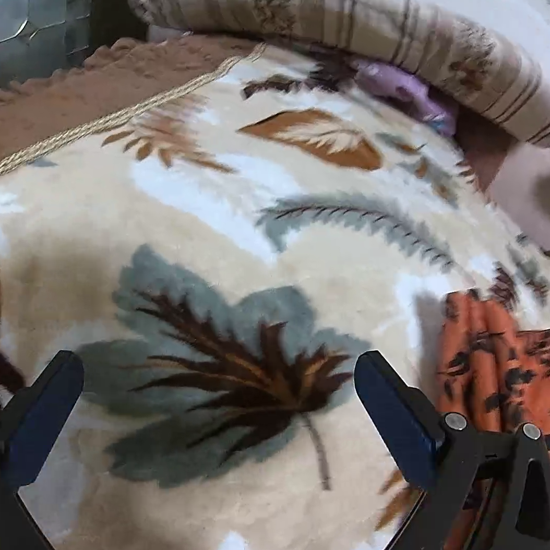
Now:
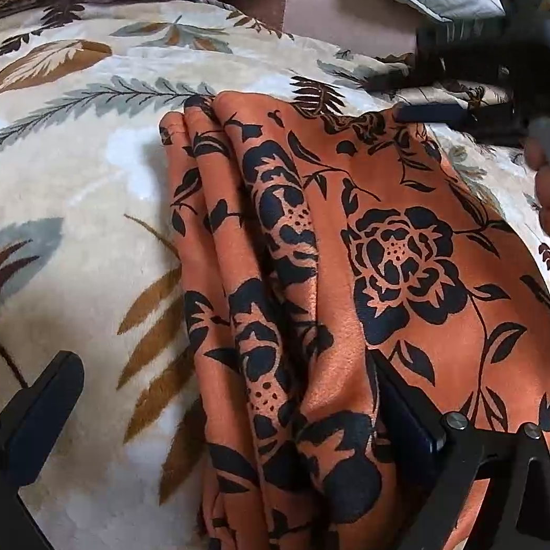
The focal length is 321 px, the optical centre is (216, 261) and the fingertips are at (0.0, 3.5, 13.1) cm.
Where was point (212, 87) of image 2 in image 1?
[452, 250]
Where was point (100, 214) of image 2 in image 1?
[394, 352]
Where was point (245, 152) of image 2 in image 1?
[507, 365]
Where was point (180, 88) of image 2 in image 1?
[432, 239]
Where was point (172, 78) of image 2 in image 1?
[430, 226]
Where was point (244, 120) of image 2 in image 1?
[509, 341]
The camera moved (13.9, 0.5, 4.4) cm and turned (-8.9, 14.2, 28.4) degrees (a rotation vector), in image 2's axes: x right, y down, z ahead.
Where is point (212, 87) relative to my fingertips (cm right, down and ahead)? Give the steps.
Same point in image 1: (452, 250)
Lens distortion: too large to triangulate
Estimated depth ≈ 26.8 cm
Right of the camera ≈ -0.5 cm
Down from the camera ≈ -16.2 cm
Offset = (right, down, depth) − fingertips = (-0.5, -16.2, 26.8) − (0.0, 3.5, 13.1) = (-0.5, -19.7, 13.7) cm
If I closed now, would that point be between the fingertips? no
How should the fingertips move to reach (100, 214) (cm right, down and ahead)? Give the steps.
Same point in image 1: (394, 352)
Lens distortion: too large to triangulate
Estimated depth ≈ 16.3 cm
Right of the camera ≈ -6.3 cm
Down from the camera ≈ -2.6 cm
Offset = (right, down, depth) − fingertips = (-6.3, -2.6, 16.3) − (0.0, 3.5, 13.1) = (-6.3, -6.1, 3.2) cm
If I closed now, would that point be between the fingertips? no
